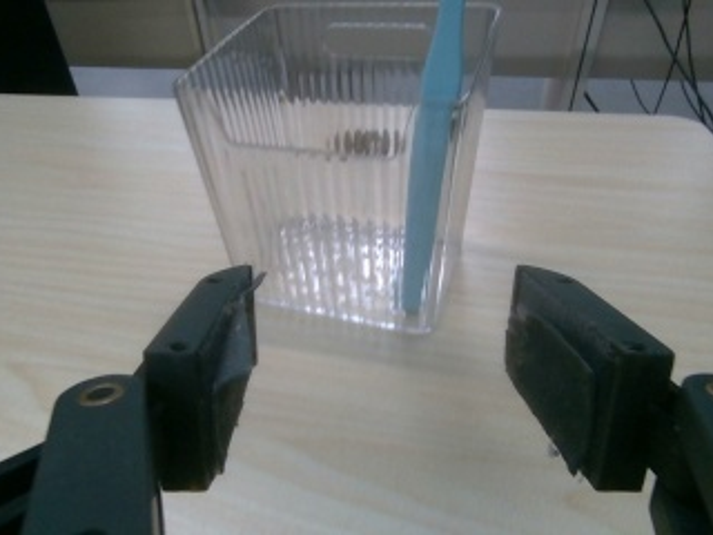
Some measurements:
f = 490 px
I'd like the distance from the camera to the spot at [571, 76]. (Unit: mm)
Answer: Approx. 1372 mm.
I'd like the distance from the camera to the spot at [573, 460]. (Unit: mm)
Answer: Approx. 79 mm.
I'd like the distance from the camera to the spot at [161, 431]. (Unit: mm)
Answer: Approx. 71 mm.
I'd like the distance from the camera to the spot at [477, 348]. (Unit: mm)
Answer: Approx. 210 mm.
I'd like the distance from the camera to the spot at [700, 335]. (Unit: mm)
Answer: Approx. 212 mm.
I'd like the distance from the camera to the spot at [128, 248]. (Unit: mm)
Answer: Approx. 279 mm.
